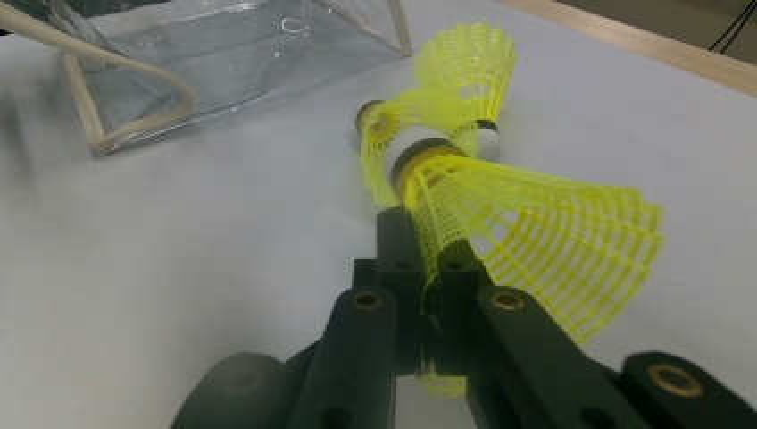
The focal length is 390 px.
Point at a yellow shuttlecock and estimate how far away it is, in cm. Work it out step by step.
Location: (466, 58)
Endpoints: (418, 80), (504, 95)
Apparent span = √((504 - 418)² + (95 - 80)²) = 87 px
Physical span ≈ 5.1 cm
Distance from the camera = focal length · physical span / apparent span = 390 · 5.1 / 87 = 22.9 cm
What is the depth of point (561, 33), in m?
0.347
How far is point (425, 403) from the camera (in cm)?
14.2
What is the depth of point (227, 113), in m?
0.276
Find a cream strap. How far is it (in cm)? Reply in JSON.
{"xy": [79, 47], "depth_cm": 19.0}
